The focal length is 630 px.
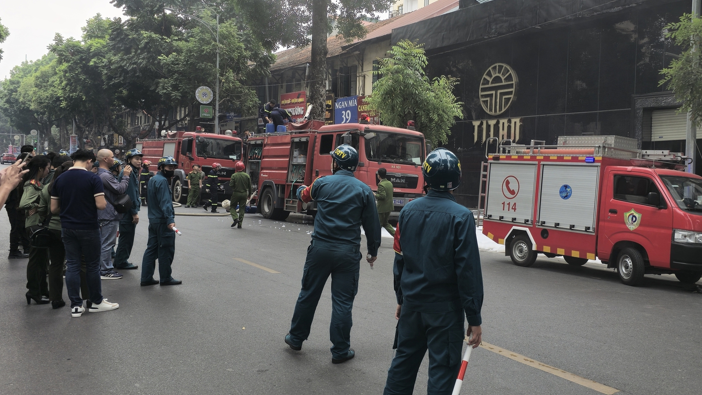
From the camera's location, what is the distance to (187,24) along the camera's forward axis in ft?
131

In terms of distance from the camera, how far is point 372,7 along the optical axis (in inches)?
990

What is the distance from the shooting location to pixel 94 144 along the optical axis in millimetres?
59004

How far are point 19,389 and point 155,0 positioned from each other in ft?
125

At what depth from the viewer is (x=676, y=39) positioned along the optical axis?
40.3 feet

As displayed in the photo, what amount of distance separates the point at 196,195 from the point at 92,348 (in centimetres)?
1828

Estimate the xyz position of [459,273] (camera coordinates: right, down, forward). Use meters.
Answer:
(0.57, 0.40, 3.28)

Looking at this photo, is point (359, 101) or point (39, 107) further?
point (39, 107)

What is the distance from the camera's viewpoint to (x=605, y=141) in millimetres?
10357

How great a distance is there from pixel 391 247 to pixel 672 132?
379 inches

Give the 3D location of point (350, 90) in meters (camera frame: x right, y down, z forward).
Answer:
(-0.03, -5.82, 34.16)

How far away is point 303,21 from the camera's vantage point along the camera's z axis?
2528cm

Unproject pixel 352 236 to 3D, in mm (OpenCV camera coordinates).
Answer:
(22, 324, 5305)

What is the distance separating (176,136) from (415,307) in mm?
23291

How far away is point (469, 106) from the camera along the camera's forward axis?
25104 millimetres

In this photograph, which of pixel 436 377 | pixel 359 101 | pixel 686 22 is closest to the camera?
pixel 436 377

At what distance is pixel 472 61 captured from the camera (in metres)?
24.9

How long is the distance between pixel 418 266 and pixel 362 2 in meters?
22.9

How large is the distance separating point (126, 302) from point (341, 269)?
3.42 meters

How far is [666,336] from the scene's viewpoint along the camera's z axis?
20.2ft

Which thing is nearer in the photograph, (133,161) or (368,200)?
(368,200)

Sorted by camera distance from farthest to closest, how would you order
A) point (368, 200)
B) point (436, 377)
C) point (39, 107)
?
point (39, 107) > point (368, 200) > point (436, 377)

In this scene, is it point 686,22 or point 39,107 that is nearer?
point 686,22
